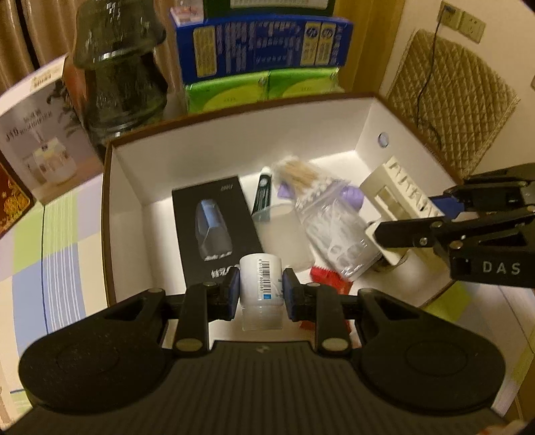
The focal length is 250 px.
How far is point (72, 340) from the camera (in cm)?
4.9
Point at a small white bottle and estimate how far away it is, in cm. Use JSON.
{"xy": [260, 271], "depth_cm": 13.9}
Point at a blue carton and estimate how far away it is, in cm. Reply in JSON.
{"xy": [218, 47], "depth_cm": 28.2}
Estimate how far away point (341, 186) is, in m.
0.292
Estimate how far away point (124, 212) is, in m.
0.218
